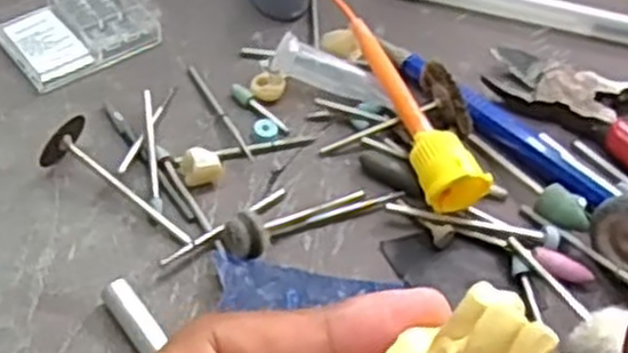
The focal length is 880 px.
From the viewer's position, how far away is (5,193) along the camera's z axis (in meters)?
0.231

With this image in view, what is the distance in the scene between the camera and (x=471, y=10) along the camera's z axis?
0.311 m

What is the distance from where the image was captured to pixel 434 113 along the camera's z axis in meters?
0.267

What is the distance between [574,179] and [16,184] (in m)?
0.156

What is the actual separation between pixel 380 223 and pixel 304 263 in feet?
0.086

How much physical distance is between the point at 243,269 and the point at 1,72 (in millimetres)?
101

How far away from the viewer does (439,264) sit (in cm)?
24.1

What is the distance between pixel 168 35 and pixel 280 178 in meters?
0.066

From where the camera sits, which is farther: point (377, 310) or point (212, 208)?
point (212, 208)

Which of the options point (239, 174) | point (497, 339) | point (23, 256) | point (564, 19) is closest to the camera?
point (497, 339)

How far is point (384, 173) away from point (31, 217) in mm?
99

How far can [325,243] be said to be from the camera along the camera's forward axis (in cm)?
23.9

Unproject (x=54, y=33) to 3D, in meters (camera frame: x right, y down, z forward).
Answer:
(-0.081, -0.044, 0.266)

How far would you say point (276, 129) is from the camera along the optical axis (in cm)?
25.9

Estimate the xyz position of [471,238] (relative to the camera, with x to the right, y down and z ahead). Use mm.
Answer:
(42, 17, 247)

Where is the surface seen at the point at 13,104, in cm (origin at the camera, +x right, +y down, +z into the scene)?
(-8.9, -2.1, 25.2)

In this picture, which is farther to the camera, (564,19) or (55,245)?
(564,19)

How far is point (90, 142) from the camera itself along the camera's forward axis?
9.70 inches

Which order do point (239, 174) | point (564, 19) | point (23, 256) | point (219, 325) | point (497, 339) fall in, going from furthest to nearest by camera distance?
1. point (564, 19)
2. point (239, 174)
3. point (23, 256)
4. point (219, 325)
5. point (497, 339)

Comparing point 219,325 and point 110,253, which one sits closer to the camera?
point 219,325

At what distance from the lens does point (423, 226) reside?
24.6 centimetres

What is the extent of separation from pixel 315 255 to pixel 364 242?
0.014 metres

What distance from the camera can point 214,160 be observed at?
0.792 feet
